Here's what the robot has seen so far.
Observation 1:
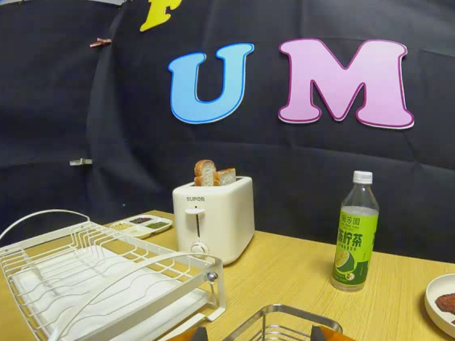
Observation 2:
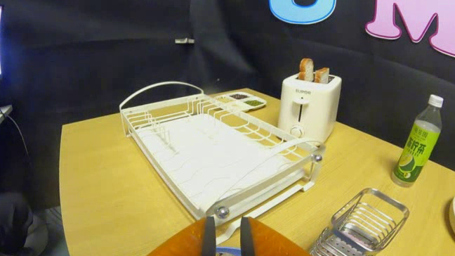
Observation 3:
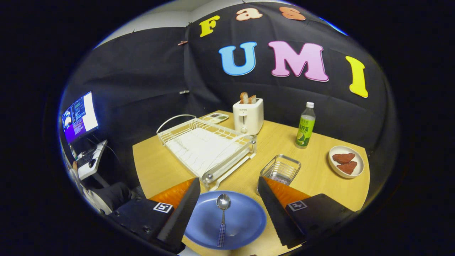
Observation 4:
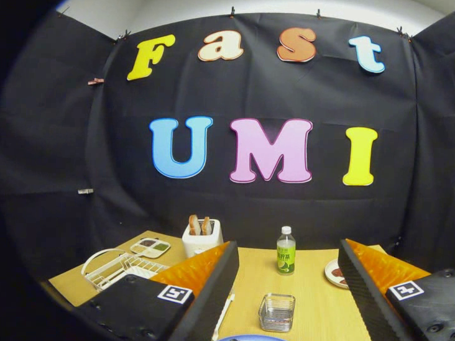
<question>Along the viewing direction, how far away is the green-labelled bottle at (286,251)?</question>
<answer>I'd say 55 centimeters.</answer>
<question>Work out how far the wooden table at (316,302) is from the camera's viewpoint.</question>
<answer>I'd estimate 41 centimeters.</answer>
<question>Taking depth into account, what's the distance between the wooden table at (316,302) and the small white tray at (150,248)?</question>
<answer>It comes to 66 centimeters.</answer>
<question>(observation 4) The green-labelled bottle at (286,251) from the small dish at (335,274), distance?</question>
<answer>~20 centimeters</answer>
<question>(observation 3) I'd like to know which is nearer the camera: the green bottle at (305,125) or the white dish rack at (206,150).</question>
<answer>I'd say the green bottle.</answer>
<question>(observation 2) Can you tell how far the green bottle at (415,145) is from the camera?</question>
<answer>Around 32 centimeters.</answer>
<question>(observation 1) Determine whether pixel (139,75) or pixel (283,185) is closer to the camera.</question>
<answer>Pixel (283,185).</answer>
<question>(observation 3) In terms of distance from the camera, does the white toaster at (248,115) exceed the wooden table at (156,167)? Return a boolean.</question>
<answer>true</answer>
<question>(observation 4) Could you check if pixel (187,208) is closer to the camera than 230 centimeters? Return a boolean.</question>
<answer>true</answer>
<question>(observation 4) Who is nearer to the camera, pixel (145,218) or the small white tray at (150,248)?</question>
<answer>Closer: the small white tray at (150,248)</answer>
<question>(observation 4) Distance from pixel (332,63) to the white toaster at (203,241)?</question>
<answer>They're about 100 centimeters apart.</answer>
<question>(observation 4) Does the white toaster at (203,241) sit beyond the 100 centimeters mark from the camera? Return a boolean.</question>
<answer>false</answer>
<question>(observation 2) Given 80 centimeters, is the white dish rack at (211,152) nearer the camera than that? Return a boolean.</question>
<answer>true</answer>
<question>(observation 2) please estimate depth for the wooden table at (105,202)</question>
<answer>31 centimeters or so.</answer>
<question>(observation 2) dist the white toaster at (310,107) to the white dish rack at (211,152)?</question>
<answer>It comes to 23 centimeters.</answer>
